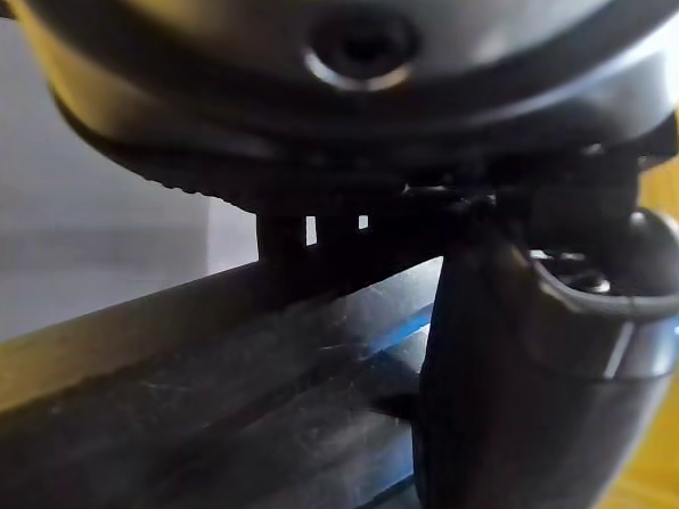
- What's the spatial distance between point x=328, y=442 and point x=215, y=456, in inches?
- Approximately 1.1 in.
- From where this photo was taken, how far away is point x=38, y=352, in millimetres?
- I'd estimate 69 mm.
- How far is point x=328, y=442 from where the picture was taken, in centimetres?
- 8.7 cm or so.
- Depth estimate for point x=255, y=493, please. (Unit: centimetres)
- Depth: 8.1 cm.
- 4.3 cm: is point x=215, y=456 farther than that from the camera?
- Yep
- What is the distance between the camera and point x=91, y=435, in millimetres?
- The camera is 64 mm from point x=91, y=435.
